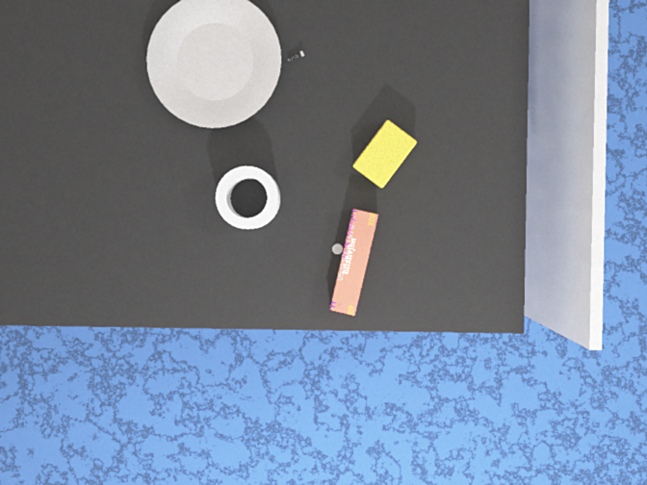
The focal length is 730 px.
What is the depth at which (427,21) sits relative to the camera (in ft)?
4.46

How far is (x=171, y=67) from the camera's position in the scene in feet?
4.49

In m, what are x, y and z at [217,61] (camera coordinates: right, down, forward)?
(-0.200, -0.341, 1.370)

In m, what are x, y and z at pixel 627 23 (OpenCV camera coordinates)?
(0.817, -0.590, 1.986)

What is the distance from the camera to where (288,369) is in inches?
80.27

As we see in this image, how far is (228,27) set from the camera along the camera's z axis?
1.37 metres

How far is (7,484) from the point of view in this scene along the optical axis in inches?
81.52

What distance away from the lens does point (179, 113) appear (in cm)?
136.1

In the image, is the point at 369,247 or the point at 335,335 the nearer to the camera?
the point at 369,247

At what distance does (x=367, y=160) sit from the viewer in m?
1.34

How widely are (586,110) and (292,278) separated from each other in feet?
2.00

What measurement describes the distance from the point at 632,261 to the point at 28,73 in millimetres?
1578

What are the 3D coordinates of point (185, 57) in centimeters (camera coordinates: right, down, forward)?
(-26.0, -34.9, 137.1)

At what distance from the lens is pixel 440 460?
203.5cm

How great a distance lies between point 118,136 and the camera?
54.44 inches

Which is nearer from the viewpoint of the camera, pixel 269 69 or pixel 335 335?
pixel 269 69

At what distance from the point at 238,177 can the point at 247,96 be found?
0.16 metres

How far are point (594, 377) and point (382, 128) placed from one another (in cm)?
109.5

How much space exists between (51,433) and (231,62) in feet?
4.18

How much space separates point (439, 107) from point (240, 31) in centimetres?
39.9
